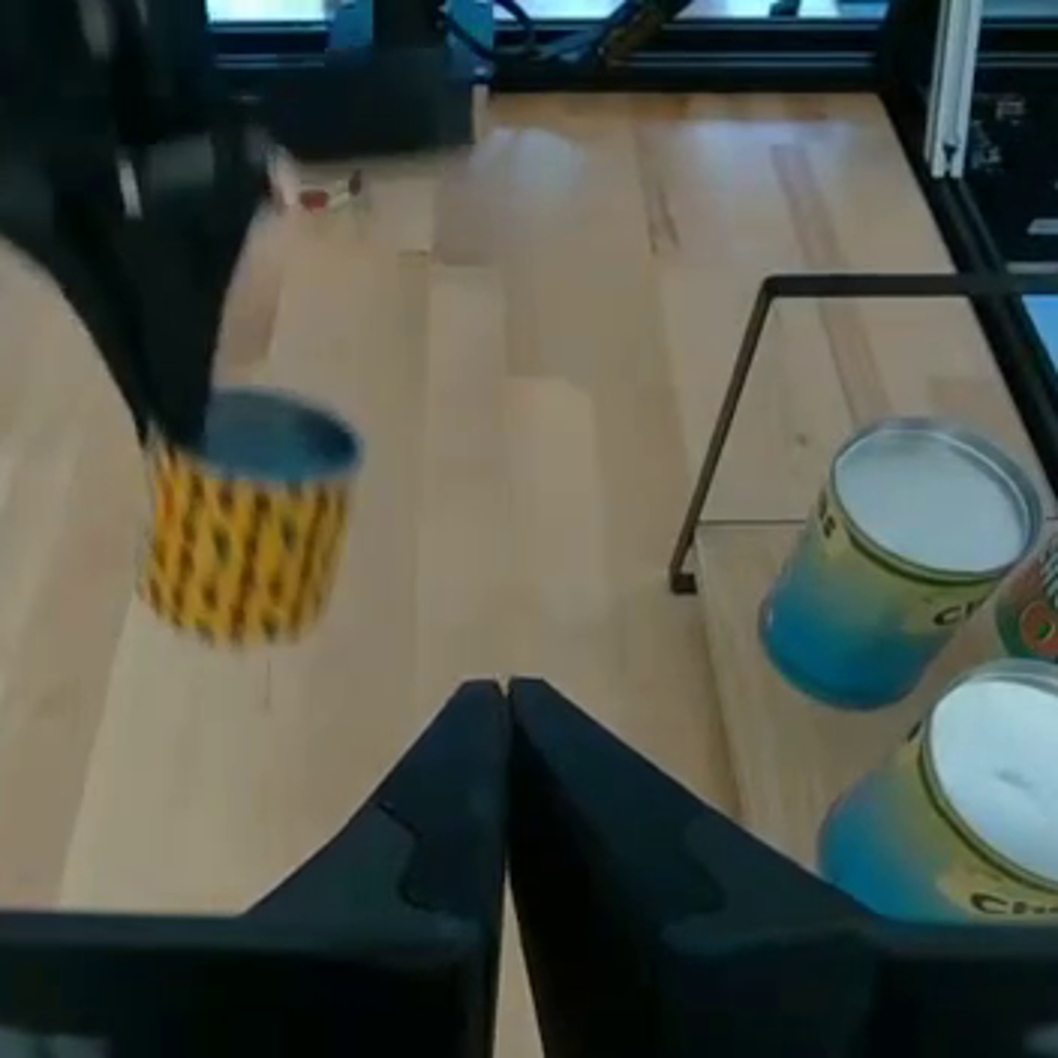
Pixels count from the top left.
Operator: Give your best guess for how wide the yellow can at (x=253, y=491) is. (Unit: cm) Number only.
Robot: 5.6
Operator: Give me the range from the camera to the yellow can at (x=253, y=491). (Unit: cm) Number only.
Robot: 27.5
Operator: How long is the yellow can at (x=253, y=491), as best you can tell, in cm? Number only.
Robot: 8.2
